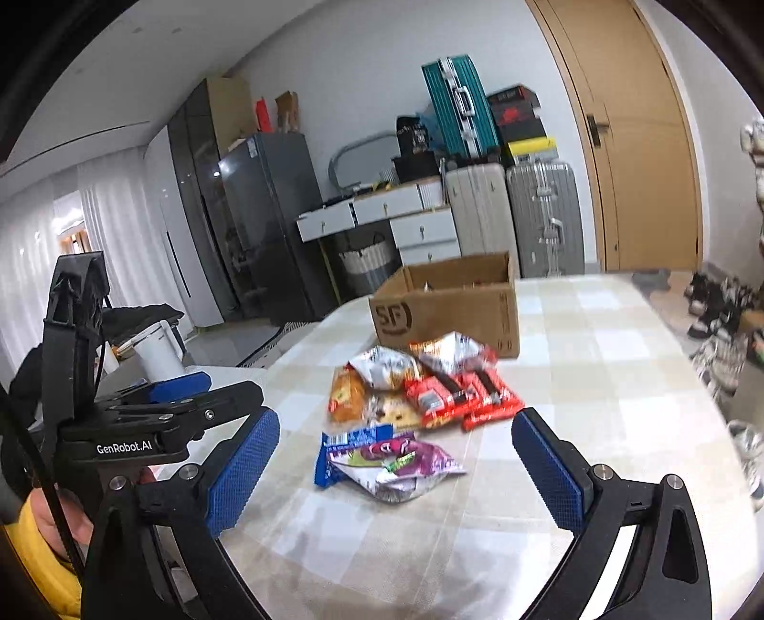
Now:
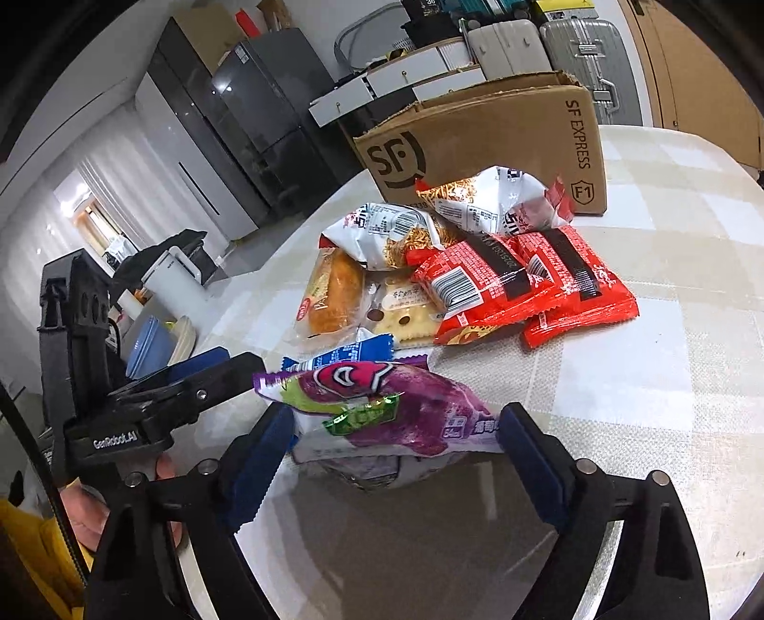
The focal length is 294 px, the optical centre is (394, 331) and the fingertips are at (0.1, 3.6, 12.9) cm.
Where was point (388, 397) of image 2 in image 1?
[409, 455]
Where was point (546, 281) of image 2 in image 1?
[475, 397]
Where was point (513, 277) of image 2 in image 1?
[458, 395]
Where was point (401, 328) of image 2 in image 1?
[397, 420]
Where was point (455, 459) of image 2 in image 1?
[440, 479]
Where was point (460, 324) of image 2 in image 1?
[433, 417]
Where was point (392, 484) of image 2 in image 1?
[412, 493]
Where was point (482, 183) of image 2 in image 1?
[445, 344]
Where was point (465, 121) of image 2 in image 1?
[439, 301]
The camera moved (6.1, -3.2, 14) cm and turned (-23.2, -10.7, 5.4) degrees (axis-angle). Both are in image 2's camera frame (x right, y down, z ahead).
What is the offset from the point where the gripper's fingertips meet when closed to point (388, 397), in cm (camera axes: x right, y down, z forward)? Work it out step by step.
Same point in image 1: (409, 455)
Lens distortion: too large to triangulate
Depth by eye ≈ 9.9 cm
Right of the camera = (x − centre x) × depth ÷ focal length = (388 − 394) × 9.9 ÷ 294 = -0.2 cm
Down from the camera = (y − centre y) × depth ÷ focal length = (397 − 331) × 9.9 ÷ 294 = 2.2 cm
Offset = (right, down, depth) − fingertips = (-0.2, 2.2, 9.9) − (0.1, 3.6, 12.9) = (-0.3, -1.4, -3.0) cm
Would the fingertips close on that exact spot? no
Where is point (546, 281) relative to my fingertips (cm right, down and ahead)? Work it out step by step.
Same point in image 1: (475, 397)
Lens distortion: too large to triangulate
Depth by eye ≈ 12.3 cm
Right of the camera ≈ 7.1 cm
Down from the camera ≈ -2.3 cm
Offset = (right, down, depth) − fingertips = (7.1, -2.3, 12.3) − (0.1, 3.6, 12.9) = (7.0, -5.9, -0.6) cm
Would the fingertips close on that exact spot? no
